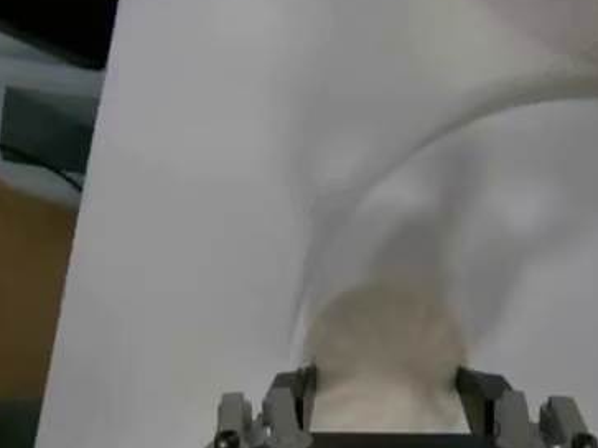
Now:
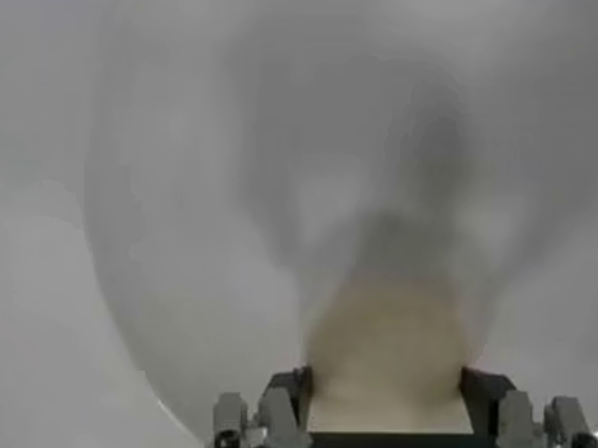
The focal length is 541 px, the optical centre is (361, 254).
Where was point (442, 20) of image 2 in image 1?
[581, 253]
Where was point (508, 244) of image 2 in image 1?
out of view
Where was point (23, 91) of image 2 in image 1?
[243, 313]
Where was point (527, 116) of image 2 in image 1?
out of view
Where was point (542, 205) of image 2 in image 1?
out of view
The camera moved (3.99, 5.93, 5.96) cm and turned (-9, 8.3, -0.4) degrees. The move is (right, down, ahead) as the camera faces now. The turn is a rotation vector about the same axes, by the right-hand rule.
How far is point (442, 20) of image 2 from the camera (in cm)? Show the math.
Match in image 1: (581, 253)
Lens distortion: small
With the camera's turn undone = (581, 253) rotated by (9, -8.3, 0.4) degrees = (496, 170)
Disparity in y = 170 - 20 = 150 px
Pixels from centre = 170 - 254 = -84 px
Depth = (focal length * move down - pixels from centre * move ahead) / disparity = (541 * 5.93 - (-84) * 5.96) / 150 = (3208.13 - (-500.64)) / 150 = 3708.77 / 150 = 24.7 cm
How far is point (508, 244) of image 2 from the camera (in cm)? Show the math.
Match in image 1: out of view, so can't triangulate
Estimated depth: about 26.4 cm
